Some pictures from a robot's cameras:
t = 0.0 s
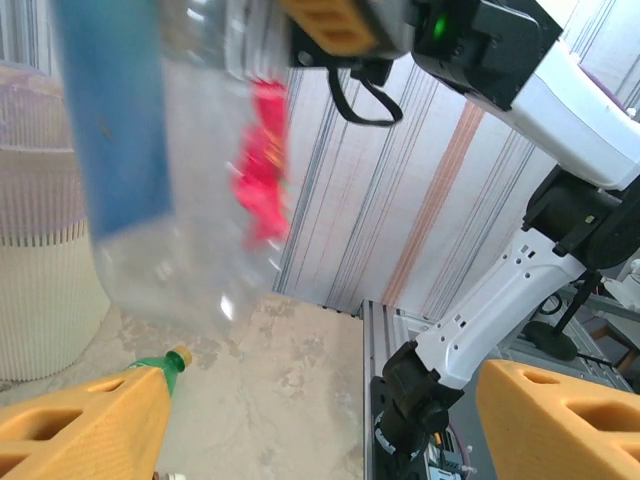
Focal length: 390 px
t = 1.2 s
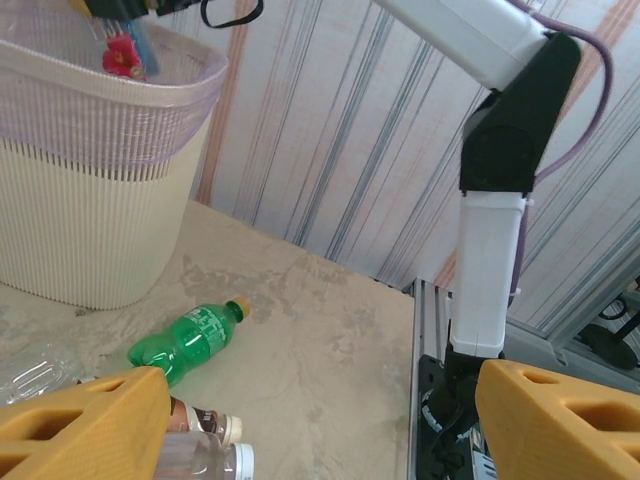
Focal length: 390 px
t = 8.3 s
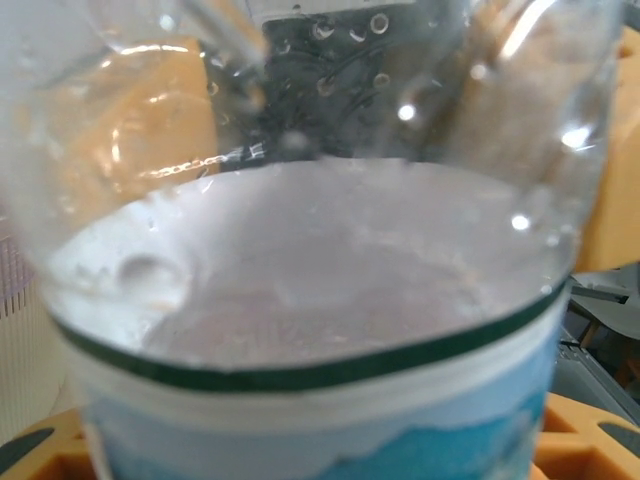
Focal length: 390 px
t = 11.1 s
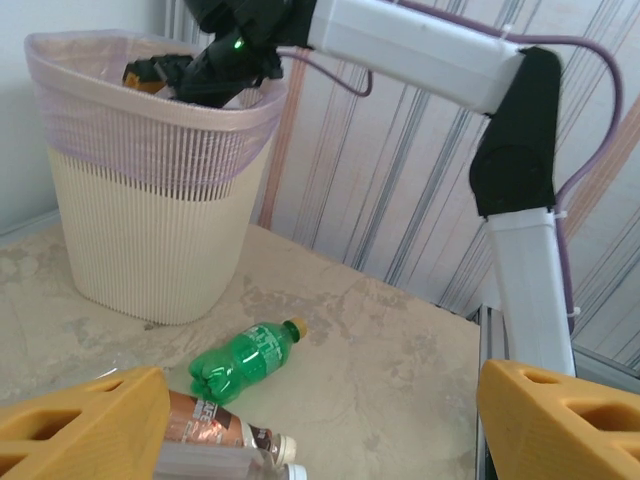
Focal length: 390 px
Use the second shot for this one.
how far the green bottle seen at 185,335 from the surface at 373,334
My estimate is 30.7 cm.
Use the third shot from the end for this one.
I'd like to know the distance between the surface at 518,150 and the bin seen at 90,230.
It's about 41.8 cm.
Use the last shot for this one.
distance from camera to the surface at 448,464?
It's roughly 45.0 cm from the lens.
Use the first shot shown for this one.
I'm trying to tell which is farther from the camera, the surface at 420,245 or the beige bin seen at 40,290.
It would be the surface at 420,245.
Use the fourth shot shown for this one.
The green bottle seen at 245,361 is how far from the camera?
About 43.4 cm.
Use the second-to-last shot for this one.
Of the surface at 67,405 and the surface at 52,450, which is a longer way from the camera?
Probably the surface at 67,405.
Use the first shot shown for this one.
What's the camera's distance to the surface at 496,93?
Estimated at 25.5 cm.
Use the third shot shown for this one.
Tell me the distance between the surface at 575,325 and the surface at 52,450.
Estimated: 262.0 cm.
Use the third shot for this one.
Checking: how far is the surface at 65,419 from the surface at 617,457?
My estimate is 8.6 cm.
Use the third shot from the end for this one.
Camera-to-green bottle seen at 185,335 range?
Maybe 43.2 cm.
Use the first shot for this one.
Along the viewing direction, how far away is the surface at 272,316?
68.5 cm from the camera.
